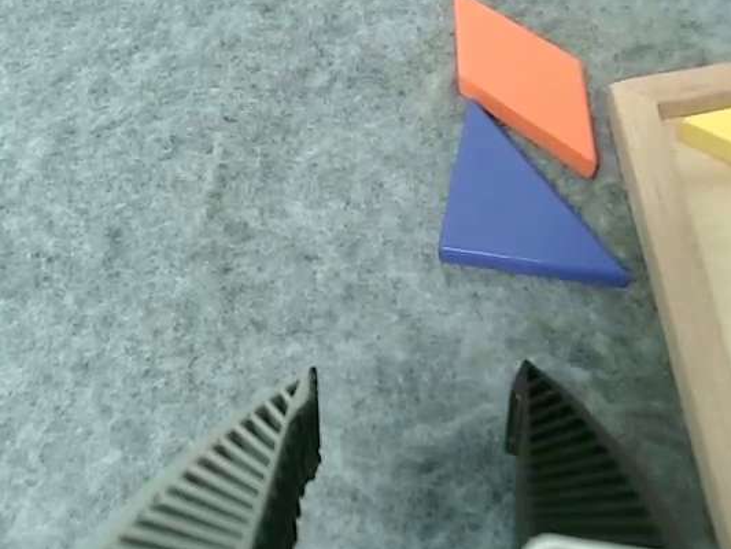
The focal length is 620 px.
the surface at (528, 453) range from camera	9.9 centimetres
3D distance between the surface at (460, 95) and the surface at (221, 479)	13.7 centimetres
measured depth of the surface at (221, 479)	9.6 centimetres
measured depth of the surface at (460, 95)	18.9 centimetres
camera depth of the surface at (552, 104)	17.0 centimetres
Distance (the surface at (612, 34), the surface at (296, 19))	10.1 centimetres
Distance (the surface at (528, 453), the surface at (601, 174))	9.9 centimetres
